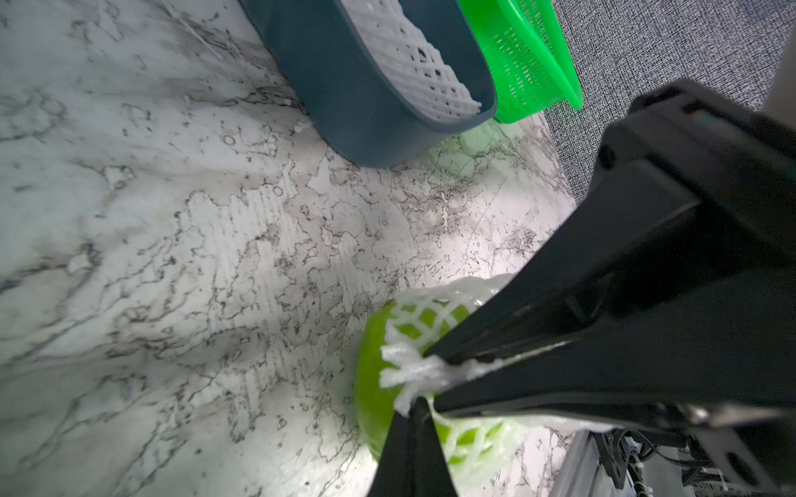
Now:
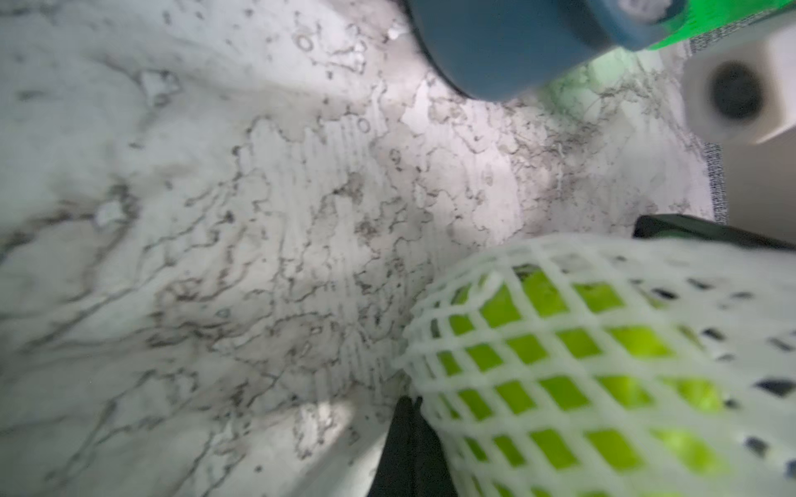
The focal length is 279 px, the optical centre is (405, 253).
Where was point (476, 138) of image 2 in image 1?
[371, 193]
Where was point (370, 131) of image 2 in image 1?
[283, 194]
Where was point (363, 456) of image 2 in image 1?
[290, 438]
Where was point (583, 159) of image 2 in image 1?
[464, 202]
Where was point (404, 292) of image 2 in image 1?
[318, 308]
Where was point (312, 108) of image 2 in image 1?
[236, 182]
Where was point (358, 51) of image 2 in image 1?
[271, 142]
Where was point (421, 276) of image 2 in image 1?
[333, 295]
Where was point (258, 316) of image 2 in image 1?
[196, 331]
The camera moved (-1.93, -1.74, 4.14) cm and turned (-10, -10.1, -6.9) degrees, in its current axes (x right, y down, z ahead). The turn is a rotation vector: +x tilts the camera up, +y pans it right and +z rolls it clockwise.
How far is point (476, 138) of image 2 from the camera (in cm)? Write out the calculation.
In image 1: (371, 193)
Lens distortion: small
Corrected for the turn = (371, 193) rotated by (10, 10.1, 6.9) degrees = (431, 139)
Disparity in x = 431 - 476 = -45 px
Pixels from centre = 431 - 405 = 26 px
Depth = (focal length * move right - pixels from centre * move ahead) / disparity = (279 * (-1.93) - 26 * 4.14) / (-45) = (-538.47 - 107.64) / (-45) = -646.11 / (-45) = 14.4 cm
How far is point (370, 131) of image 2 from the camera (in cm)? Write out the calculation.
In image 1: (283, 194)
Lens distortion: small
Corrected for the turn = (283, 194) rotated by (10, 10.1, 6.9) degrees = (343, 134)
Disparity in x = 343 - 370 = -27 px
Pixels from centre = 343 - 405 = -62 px
Depth = (focal length * move right - pixels from centre * move ahead) / disparity = (279 * (-1.93) - (-62) * 4.14) / (-27) = (-538.47 - (-256.68)) / (-27) = -281.79 / (-27) = 10.4 cm
